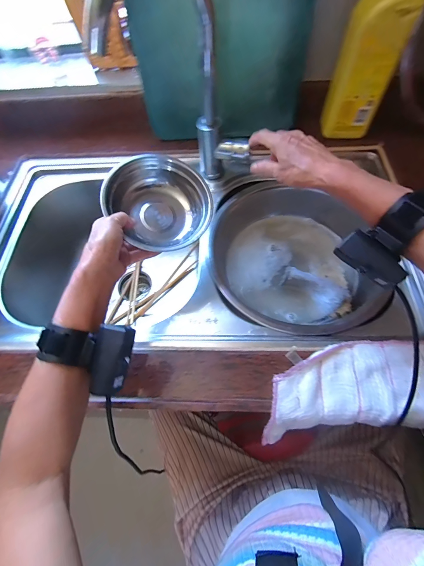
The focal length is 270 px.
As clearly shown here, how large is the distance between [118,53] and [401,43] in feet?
1.687

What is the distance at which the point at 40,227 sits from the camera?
1.805 feet

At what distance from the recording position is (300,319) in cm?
49.4

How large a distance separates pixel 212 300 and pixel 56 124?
0.553 meters

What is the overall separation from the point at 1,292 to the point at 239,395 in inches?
17.44

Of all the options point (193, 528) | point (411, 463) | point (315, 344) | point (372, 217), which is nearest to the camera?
point (372, 217)

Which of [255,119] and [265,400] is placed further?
[255,119]

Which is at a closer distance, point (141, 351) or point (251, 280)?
point (141, 351)

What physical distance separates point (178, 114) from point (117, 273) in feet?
1.287

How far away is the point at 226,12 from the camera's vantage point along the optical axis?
437mm

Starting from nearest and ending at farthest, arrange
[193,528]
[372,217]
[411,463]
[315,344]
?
[372,217]
[315,344]
[193,528]
[411,463]

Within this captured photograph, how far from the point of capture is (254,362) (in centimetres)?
36.4

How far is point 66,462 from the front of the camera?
249 millimetres

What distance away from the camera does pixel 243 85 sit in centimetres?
51.2

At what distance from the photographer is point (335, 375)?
345mm

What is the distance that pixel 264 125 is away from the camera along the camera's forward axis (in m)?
0.556

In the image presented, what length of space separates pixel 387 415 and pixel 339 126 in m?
0.518

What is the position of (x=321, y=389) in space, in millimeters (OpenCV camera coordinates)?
(137, 133, 337)

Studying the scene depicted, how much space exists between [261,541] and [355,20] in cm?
71.0

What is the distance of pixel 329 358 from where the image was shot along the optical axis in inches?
14.00

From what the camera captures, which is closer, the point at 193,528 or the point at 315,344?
the point at 315,344

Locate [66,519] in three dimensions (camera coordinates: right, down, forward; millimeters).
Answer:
(-116, 189, 216)

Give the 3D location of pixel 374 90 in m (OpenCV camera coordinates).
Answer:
(0.289, -0.341, 0.478)
